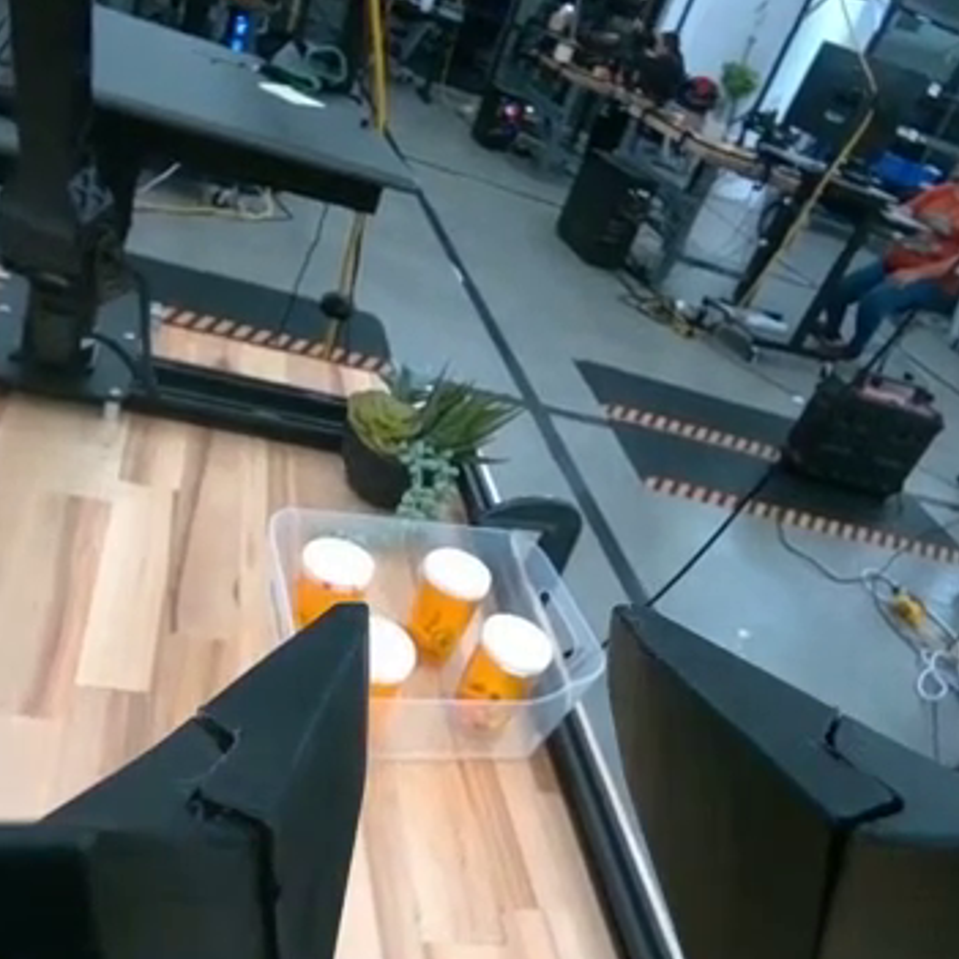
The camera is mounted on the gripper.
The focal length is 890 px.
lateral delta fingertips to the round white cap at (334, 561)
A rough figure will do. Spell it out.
left six centimetres
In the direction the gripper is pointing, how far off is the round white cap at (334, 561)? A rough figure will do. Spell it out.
forty centimetres
